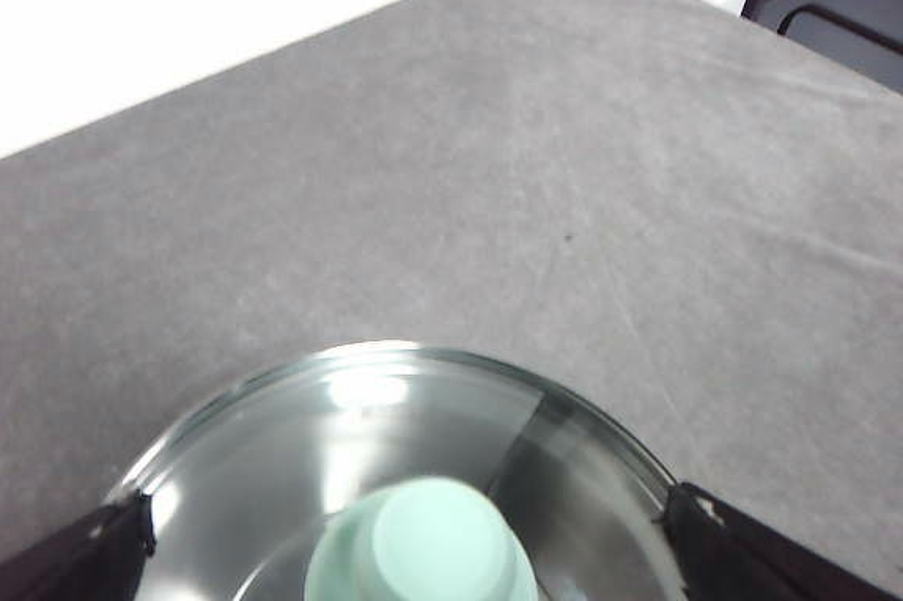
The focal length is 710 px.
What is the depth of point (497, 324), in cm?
41.5
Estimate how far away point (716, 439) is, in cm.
37.9
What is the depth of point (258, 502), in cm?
19.9
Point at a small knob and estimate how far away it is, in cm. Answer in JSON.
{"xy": [422, 598], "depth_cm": 12.8}
